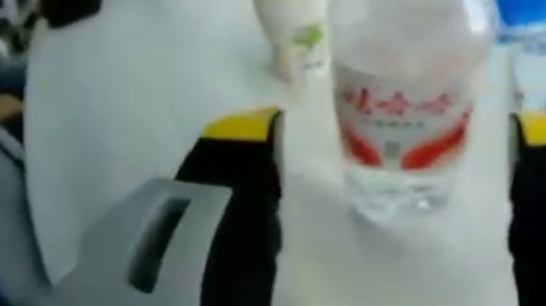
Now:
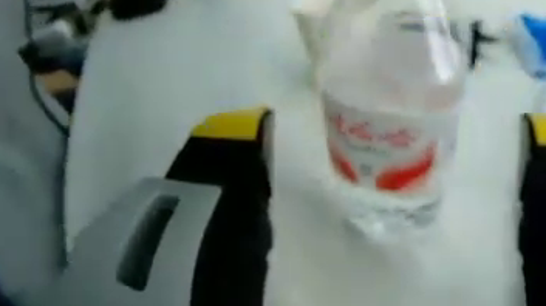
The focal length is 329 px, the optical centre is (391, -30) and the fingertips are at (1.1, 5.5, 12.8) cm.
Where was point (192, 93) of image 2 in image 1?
[147, 98]
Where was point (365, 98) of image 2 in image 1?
[394, 65]
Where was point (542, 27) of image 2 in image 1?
out of view
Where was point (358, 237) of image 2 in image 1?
[367, 226]
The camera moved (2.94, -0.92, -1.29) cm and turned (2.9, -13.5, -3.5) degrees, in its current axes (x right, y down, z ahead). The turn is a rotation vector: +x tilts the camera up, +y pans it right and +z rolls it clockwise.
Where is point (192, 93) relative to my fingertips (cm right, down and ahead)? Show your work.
Same point in image 1: (147, 98)
Lens distortion: too large to triangulate
Depth ≈ 24.2 cm
Right of the camera ≈ -17.9 cm
Down from the camera ≈ 11.0 cm
Offset = (right, down, depth) - fingertips = (-17.9, 11.0, 24.2) - (1.1, 5.5, 12.8) = (-19.0, 5.5, 11.4) cm
Between the fingers? no
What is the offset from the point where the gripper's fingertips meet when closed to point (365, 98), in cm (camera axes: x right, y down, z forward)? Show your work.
Same point in image 1: (394, 65)
Lens distortion: small
With the camera's turn undone = (394, 65) rotated by (-2.9, 13.5, 3.5) degrees = (467, 89)
Shift in x = 467 - 365 = 102 px
Pixels from centre = 467 - 391 = 76 px
Depth = (focal length * move right - pixels from centre * move ahead) / shift = (329 * 2.94 - 76 * (-1.29)) / 102 = (967.26 - (-98.04)) / 102 = 1065.3 / 102 = 10.4 cm
Right of the camera ≈ -0.8 cm
Down from the camera ≈ 4.3 cm
Offset = (right, down, depth) - fingertips = (-0.8, 4.3, 10.4) - (1.1, 5.5, 12.8) = (-1.9, -1.2, -2.4) cm
Between the fingers? maybe
